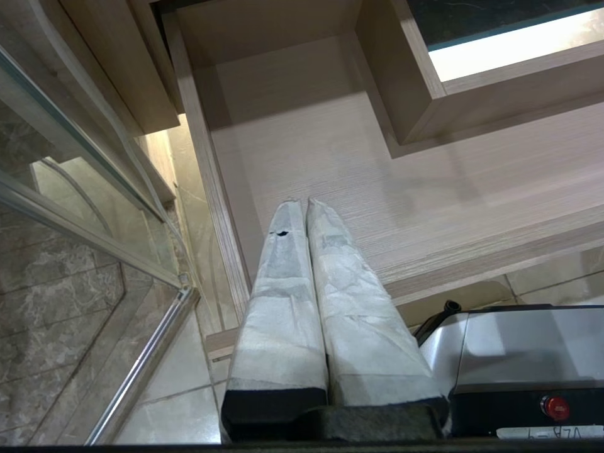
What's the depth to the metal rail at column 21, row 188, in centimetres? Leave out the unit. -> 26.6
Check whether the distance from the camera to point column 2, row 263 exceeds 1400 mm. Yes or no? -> no
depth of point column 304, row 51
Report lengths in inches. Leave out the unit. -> 22.8
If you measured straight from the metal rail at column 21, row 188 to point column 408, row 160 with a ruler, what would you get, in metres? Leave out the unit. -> 0.440
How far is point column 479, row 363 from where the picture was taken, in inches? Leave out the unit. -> 20.3
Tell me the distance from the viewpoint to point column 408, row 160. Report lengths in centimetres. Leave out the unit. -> 55.1
